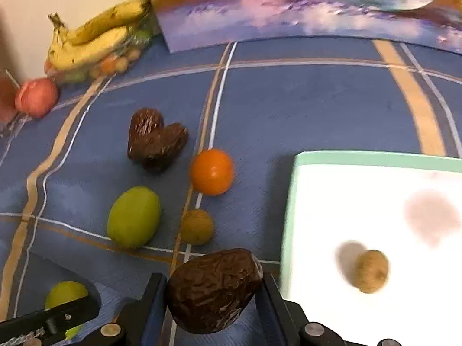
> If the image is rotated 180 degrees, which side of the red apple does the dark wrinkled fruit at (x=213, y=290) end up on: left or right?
left
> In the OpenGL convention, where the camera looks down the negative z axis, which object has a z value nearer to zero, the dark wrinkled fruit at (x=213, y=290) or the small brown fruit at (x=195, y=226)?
the dark wrinkled fruit
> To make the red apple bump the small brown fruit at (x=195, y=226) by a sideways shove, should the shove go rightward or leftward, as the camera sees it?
rightward
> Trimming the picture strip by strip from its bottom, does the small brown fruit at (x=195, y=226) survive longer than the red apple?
no
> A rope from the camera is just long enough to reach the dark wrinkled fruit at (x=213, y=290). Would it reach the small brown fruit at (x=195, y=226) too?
no
